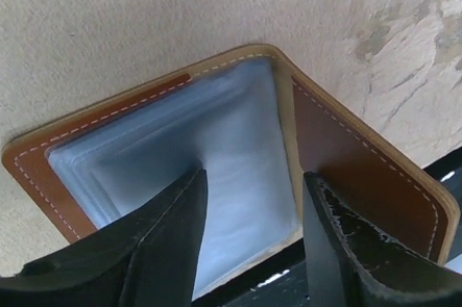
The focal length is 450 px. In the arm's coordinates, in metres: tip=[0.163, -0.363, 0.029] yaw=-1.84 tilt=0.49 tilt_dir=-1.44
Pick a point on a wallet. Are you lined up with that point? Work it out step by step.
Wallet: at (236, 117)
Going straight down, the gripper lands at: (233, 150)
Gap right in the image ≈ 0.002 m
Gap up in the image ≈ 0.015 m
Image right, in the arm's axes = (cos(yaw), sin(yaw)) = (cos(-1.84), sin(-1.84)) = (-0.266, -0.964)
Image up, in the arm's axes = (-sin(yaw), cos(yaw)) = (0.964, -0.266)
Move = gap right × image right + gap up × image up = 0.002 × (-0.266, -0.964) + 0.015 × (0.964, -0.266) = (0.014, -0.006) m
Goal = tip + move = (0.163, -0.363) + (0.014, -0.006) = (0.177, -0.369) m
Distance to move = √(0.014² + (-0.006)²) = 0.015 m
Lined up (within 0.02 m)? 0.015 < 0.02, so yes
